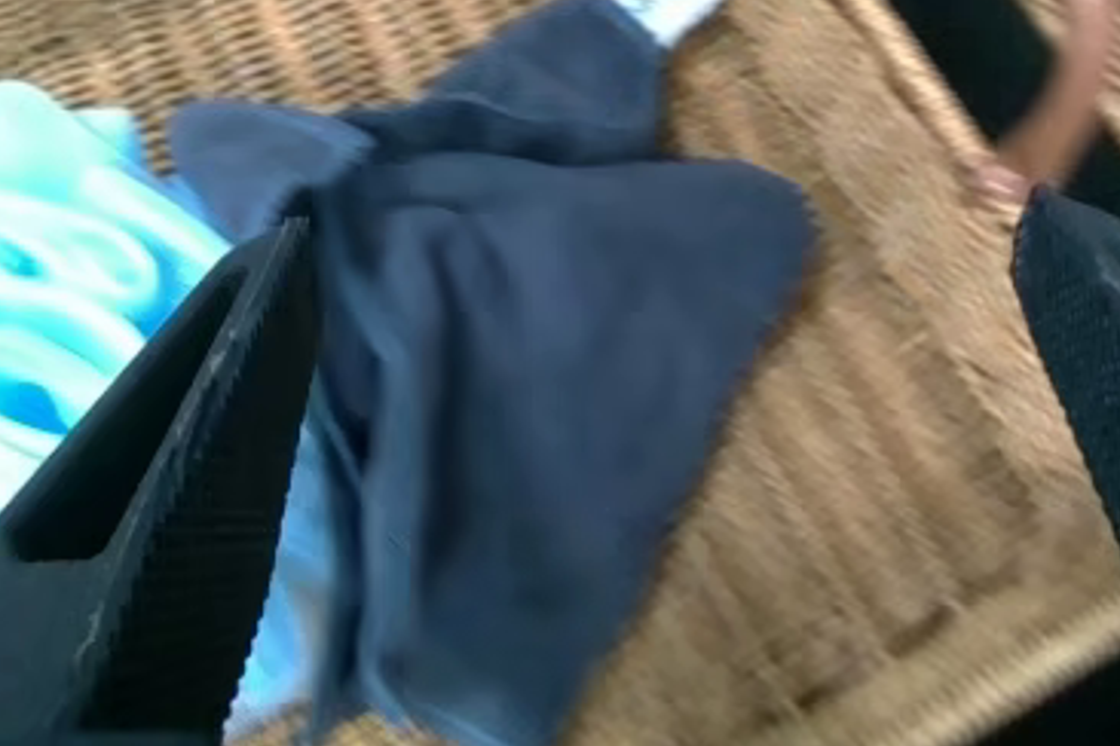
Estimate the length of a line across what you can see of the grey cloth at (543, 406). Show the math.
Actual span ~ 16.9 cm
Edges: (462, 61), (602, 656)
Span in pixels = sqrt((602 - 462)**2 + (656 - 61)**2) = 611 px
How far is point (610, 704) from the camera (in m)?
0.258
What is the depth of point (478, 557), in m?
0.239
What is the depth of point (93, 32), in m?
0.320
